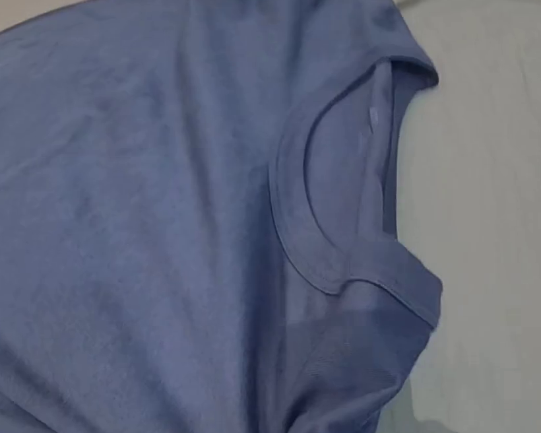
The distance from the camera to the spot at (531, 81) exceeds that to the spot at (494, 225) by 78 mm.
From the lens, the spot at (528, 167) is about 208 mm away.
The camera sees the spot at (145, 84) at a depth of 265 mm.
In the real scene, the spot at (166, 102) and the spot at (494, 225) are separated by 218 mm, point to point.
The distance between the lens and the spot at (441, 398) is 143 mm.
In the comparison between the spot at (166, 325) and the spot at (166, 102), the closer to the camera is the spot at (166, 325).
